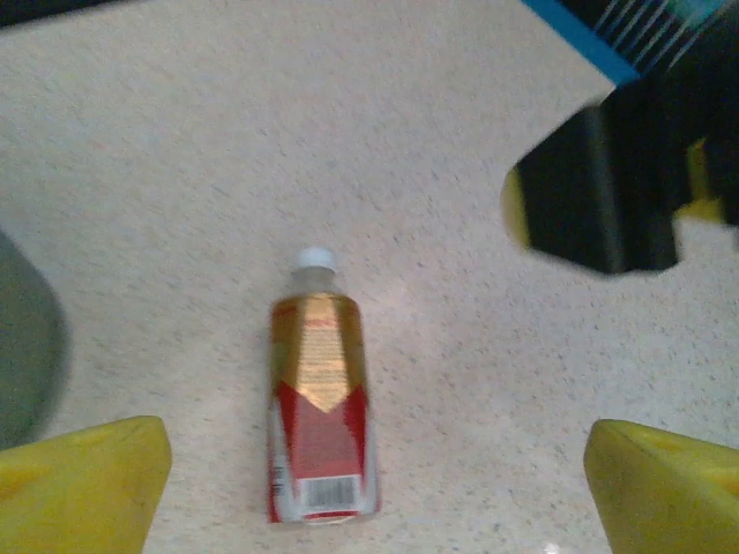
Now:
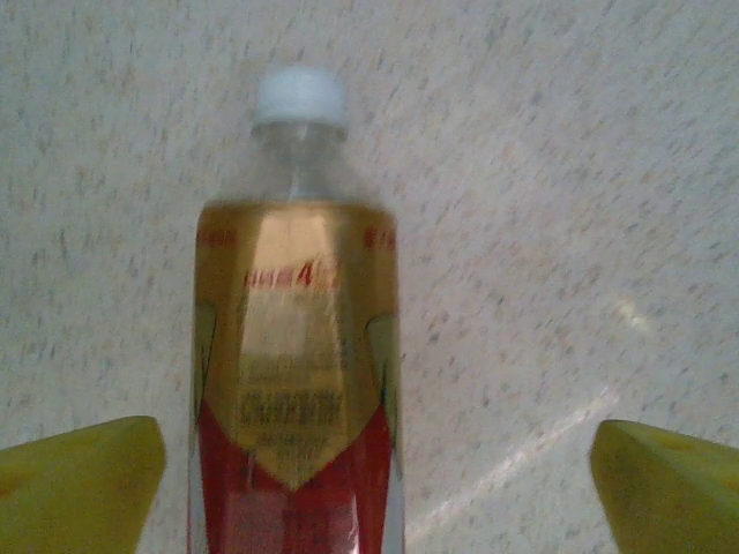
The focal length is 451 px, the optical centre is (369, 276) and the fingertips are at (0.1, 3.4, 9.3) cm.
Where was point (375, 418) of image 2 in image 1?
[359, 387]
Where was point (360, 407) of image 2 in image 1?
[353, 378]
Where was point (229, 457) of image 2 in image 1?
[296, 399]
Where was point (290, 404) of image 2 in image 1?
[322, 374]
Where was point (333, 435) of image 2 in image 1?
[342, 388]
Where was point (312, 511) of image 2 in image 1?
[335, 422]
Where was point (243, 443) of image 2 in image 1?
[302, 392]
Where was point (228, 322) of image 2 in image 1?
[293, 342]
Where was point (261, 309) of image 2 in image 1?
[308, 335]
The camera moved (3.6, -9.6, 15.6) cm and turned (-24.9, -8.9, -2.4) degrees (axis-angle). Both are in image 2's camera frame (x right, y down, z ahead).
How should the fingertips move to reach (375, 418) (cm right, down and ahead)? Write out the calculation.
Match in image 1: (359, 387)
Lens distortion: small
Without the rotation = (359, 387) rotated by (24.9, 8.9, 2.4) degrees = (430, 188)
Shift in y = 188 - 418 = -230 px
Pixels from centre = 188 - 276 = -88 px
Depth = (focal length * move down - pixels from centre * move ahead) / shift = (451 * (-9.6) - (-88) * 15.6) / (-230) = (-4329.6 - (-1372.8)) / (-230) = -2956.8 / (-230) = 12.9 cm
Right of the camera = (x - centre x) * depth / focal length = (375 - 369) * 12.9 / 451 = 0.2 cm
Down from the camera = (y - centre y) * depth / focal length = (418 - 276) * 12.9 / 451 = 4.1 cm
From the fingertips = (right, down, depth) - fingertips = (0.2, 4.1, 12.9) - (0.1, 3.4, 9.3) = (0.1, 0.7, 3.6) cm
Between the fingers? no
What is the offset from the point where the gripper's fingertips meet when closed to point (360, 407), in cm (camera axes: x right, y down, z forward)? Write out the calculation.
Match in image 1: (353, 378)
Lens distortion: small
Without the rotation = (353, 378) rotated by (24.9, 8.9, 2.4) degrees = (424, 179)
Shift in y = 179 - 407 = -228 px
Pixels from centre = 179 - 276 = -97 px
Depth = (focal length * move down - pixels from centre * move ahead) / shift = (451 * (-9.6) - (-97) * 15.6) / (-228) = (-4329.6 - (-1513.2)) / (-228) = -2816.4 / (-228) = 12.4 cm
Right of the camera = (x - centre x) * depth / focal length = (360 - 369) * 12.4 / 451 = -0.2 cm
Down from the camera = (y - centre y) * depth / focal length = (407 - 276) * 12.4 / 451 = 3.6 cm
From the fingertips = (right, down, depth) - fingertips = (-0.2, 3.6, 12.4) - (0.1, 3.4, 9.3) = (-0.3, 0.2, 3.1) cm
Between the fingers? no
